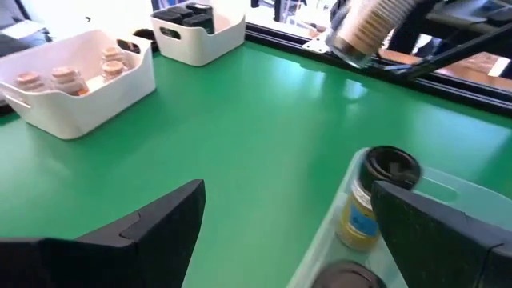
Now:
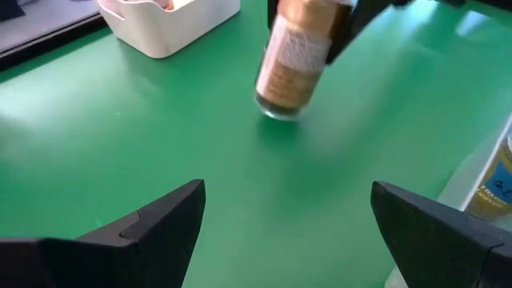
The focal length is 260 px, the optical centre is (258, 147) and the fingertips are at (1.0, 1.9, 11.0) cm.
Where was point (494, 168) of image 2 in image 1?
[350, 208]
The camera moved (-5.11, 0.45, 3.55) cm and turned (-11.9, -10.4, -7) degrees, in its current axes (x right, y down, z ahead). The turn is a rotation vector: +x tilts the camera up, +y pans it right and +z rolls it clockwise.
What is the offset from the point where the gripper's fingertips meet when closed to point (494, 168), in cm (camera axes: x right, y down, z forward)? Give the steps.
In image 1: (350, 208)
Lens distortion: small
Without the rotation = (350, 208) rotated by (11.9, 10.4, 7) degrees = (398, 170)
Shift in x = 398 - 494 = -96 px
Pixels from centre = 398 - 258 = 140 px
Depth = (focal length · move right - pixels from centre · move ahead) / shift = (260 · (-5.11) - 140 · 3.55) / (-96) = (-1328.6 - 497) / (-96) = -1825.6 / (-96) = 19.0 cm
Right of the camera ≈ 17.5 cm
Down from the camera ≈ 1.6 cm
From the fingertips = (right, down, depth) - fingertips = (17.5, 1.6, 19.0) - (1.0, 1.9, 11.0) = (16.5, -0.3, 8.0) cm
Between the fingers? no
